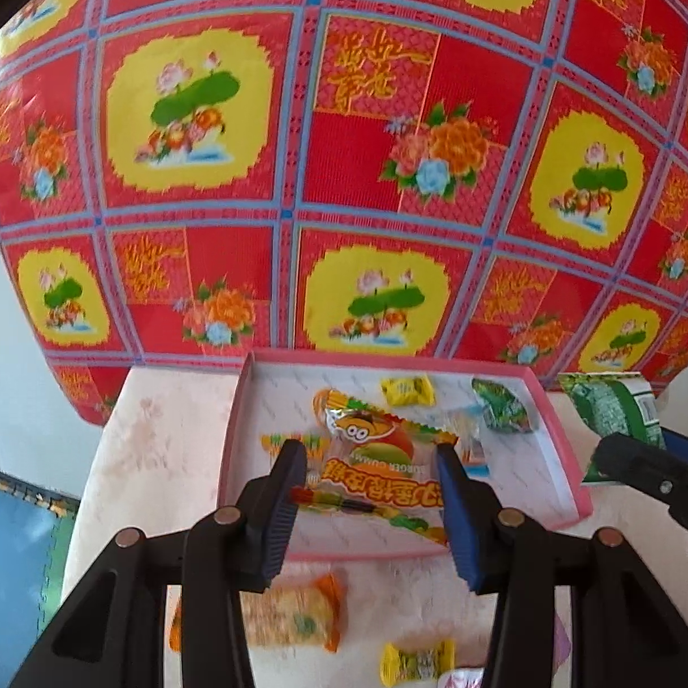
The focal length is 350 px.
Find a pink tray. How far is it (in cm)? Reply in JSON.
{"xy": [535, 473], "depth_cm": 27.7}
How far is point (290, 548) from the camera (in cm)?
20.4
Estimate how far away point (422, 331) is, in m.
0.30
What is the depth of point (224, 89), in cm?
14.5
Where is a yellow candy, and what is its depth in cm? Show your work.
Position in the image: (403, 392)
Endpoints: (384, 394), (433, 389)
Size in pixels = sqrt((433 - 384)^2 + (394 - 389)^2) = 49 px
Actual size: about 4.6 cm
Depth = focal length * actual size / size in pixels = 350 * 4.6 / 49 = 32.9 cm
